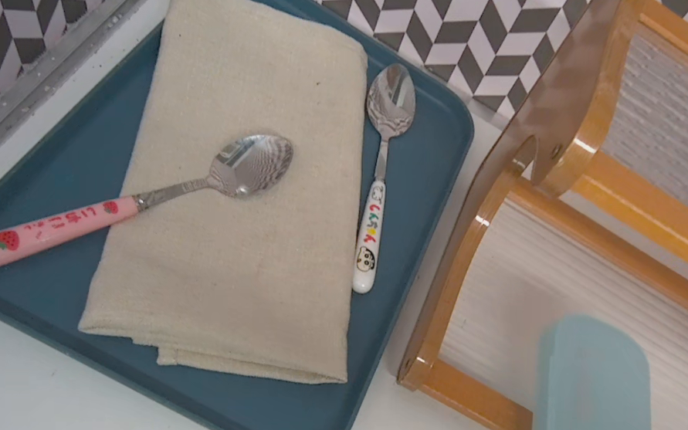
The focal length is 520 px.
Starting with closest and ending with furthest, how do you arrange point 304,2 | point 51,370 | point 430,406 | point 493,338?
point 51,370
point 430,406
point 493,338
point 304,2

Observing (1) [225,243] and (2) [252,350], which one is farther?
(1) [225,243]

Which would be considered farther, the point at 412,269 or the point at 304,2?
the point at 304,2

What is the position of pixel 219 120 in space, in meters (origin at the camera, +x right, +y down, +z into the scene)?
(-0.085, -0.058, 0.391)

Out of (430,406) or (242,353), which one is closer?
(242,353)

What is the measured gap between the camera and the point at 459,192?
437 millimetres

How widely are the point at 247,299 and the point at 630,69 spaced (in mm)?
241

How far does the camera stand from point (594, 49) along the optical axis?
255 millimetres

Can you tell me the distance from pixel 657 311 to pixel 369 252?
246mm

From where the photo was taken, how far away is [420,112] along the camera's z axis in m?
0.463

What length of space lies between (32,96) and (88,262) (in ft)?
0.501

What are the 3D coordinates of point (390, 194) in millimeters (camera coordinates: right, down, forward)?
(38, -11, 400)

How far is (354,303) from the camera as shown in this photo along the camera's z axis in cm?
34.2

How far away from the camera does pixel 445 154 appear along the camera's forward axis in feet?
1.458

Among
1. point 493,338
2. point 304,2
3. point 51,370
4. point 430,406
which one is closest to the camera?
point 51,370

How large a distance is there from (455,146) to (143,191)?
0.250m

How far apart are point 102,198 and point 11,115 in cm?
10.1

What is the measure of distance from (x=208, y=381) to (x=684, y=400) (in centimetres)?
34.8

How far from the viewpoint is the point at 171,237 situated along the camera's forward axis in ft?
1.085

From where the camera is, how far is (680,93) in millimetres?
285

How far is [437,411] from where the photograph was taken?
0.321 m

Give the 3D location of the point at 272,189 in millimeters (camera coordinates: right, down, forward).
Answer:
(-46, -13, 365)

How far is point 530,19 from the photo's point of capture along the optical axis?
449 millimetres
